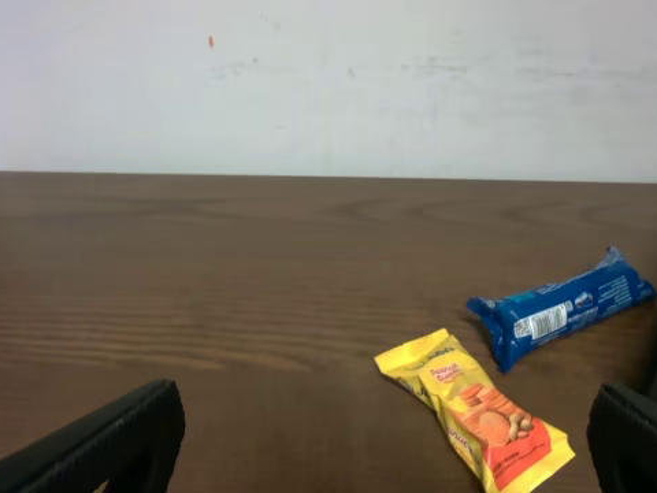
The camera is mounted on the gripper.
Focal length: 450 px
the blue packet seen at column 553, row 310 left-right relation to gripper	right
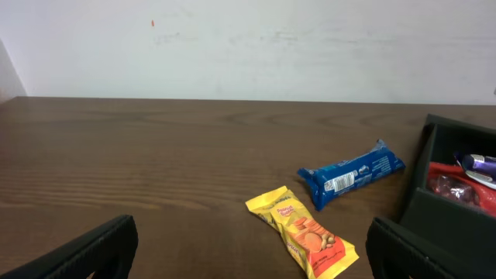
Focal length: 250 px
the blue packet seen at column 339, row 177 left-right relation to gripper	right
